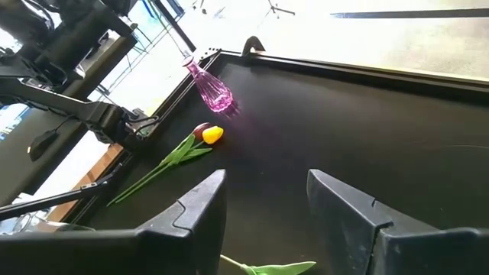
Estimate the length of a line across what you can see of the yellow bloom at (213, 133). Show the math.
Actual span ~ 4.8 cm
Endpoints: (203, 139), (222, 129)
Span in pixels = sqrt((222 - 203)**2 + (139 - 129)**2) = 21 px
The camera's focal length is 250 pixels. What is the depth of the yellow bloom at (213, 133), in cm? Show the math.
Distance = focal length * actual span / span in pixels = 250 * 4.8 / 21 = 57.1 cm
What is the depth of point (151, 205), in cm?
55.9
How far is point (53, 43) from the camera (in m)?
0.408
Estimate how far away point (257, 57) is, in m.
0.664
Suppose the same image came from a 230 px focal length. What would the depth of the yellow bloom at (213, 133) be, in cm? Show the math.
Distance = focal length * actual span / span in pixels = 230 * 4.8 / 21 = 52.6 cm
